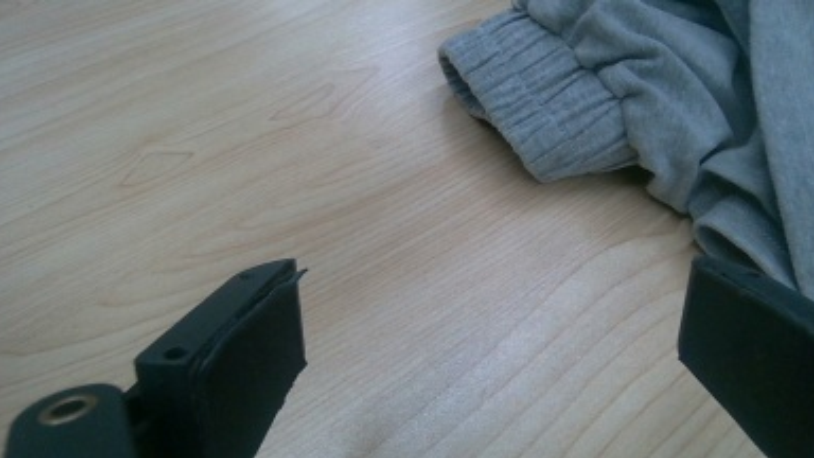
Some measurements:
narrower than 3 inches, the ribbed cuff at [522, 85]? yes
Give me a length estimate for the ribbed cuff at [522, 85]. around 3.2 inches
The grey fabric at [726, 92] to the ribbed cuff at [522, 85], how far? around 3.1 inches
